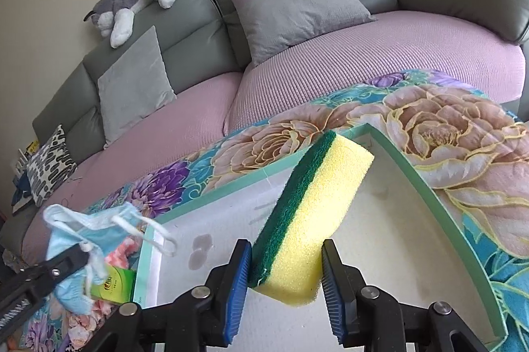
How wide is the sponge near [321, 188], for grasping purposes? Round it.
=> Around 3 centimetres.
Distance of the sponge near [321, 188] from the lens? Round it.
=> Around 11 centimetres.
